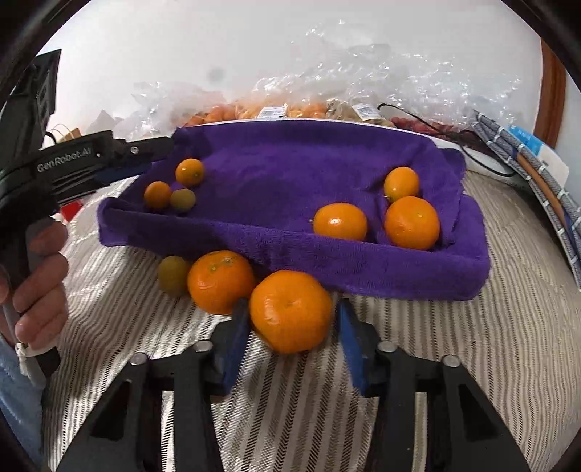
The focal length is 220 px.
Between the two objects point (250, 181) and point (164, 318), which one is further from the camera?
point (250, 181)

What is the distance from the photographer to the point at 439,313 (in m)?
0.120

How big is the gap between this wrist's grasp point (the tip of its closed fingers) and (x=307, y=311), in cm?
3.0

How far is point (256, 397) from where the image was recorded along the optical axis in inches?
3.87

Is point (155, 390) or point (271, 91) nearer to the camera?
point (155, 390)

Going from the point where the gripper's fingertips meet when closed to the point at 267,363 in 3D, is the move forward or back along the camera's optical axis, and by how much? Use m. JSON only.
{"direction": "back", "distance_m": 0.018}

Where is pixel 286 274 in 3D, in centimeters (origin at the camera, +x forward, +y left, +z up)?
(11.5, 0.4, -1.4)

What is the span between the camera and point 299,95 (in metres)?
0.338

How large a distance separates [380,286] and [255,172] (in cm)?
17.8

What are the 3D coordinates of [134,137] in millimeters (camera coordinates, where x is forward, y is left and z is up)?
(267, 266, 182)

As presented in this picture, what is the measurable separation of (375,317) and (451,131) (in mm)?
320

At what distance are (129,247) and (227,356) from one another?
7.23 inches

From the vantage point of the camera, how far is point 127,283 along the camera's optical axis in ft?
0.502

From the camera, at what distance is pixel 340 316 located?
0.109 m

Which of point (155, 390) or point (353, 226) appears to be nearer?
point (155, 390)

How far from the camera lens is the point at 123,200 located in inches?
6.93

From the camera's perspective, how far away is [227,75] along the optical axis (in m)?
0.362

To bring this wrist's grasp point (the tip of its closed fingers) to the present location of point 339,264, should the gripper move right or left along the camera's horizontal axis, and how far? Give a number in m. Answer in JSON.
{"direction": "right", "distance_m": 0.024}

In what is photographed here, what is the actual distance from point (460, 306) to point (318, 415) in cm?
11.6

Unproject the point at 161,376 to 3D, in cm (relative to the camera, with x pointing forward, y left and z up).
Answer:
(6.1, 4.8, -4.7)

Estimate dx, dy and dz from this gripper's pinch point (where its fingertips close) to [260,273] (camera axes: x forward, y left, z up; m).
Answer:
(0.013, 0.023, 0.019)

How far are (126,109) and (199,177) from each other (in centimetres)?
55.6

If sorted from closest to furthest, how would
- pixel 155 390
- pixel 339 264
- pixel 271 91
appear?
pixel 155 390, pixel 339 264, pixel 271 91

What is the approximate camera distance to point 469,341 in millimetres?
103

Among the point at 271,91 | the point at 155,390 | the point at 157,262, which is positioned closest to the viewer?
the point at 155,390

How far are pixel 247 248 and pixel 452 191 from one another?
17.3cm

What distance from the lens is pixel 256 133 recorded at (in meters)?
0.278
